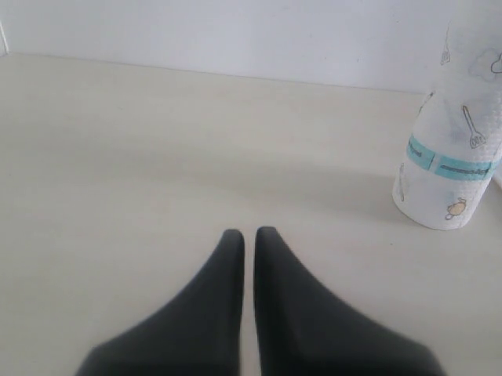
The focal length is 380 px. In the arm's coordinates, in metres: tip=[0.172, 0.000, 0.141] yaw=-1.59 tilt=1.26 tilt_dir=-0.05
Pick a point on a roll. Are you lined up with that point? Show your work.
Roll: at (451, 173)
Where the gripper would land, going straight down: below the picture
Offset right in the picture ≈ 0.191 m
Offset up in the picture ≈ 0.201 m
Picture right, in the arm's axes = (cos(yaw), sin(yaw)) = (cos(-1.59), sin(-1.59)) = (-0.019, -1.000)
Picture up, in the arm's axes = (-sin(yaw), cos(yaw)) = (1.000, -0.019)
Move = offset right · picture right + offset up · picture up = 0.191 · (-0.019, -1.000) + 0.201 · (1.000, -0.019) = (0.197, -0.195) m
Goal = tip + move = (0.172, 0.000) + (0.197, -0.195) = (0.369, -0.195) m
Distance to move = √(0.197² + (-0.195)²) = 0.277 m
Lined up (within 0.02 m)? 0.277 ≥ 0.02, so no
